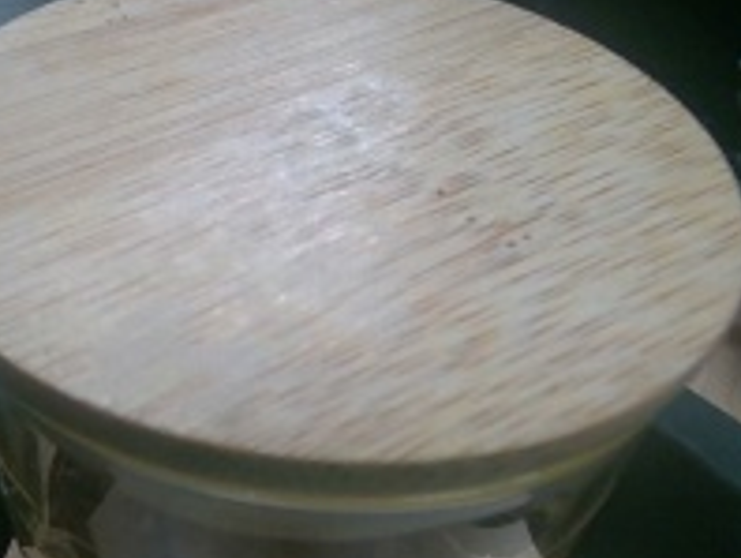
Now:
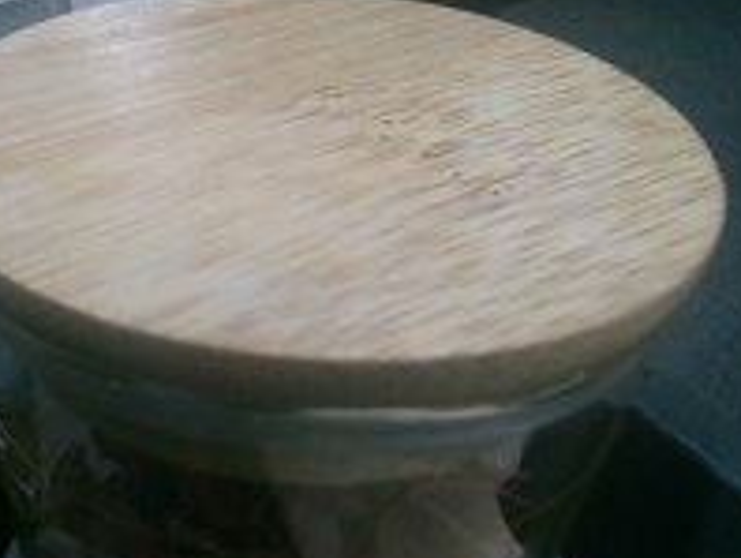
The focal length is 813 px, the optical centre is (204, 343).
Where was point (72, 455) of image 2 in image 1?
on the gripper
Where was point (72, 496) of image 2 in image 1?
on the gripper
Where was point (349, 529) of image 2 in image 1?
on the gripper
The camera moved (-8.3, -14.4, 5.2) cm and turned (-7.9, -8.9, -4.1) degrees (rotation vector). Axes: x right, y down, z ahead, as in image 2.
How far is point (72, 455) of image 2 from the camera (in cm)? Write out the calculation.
Same point in image 1: it moves with the camera, so can't triangulate
Estimated depth ≈ 5.7 cm
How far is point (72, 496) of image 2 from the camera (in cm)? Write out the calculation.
Same point in image 1: it moves with the camera, so can't triangulate
Estimated depth ≈ 6.1 cm
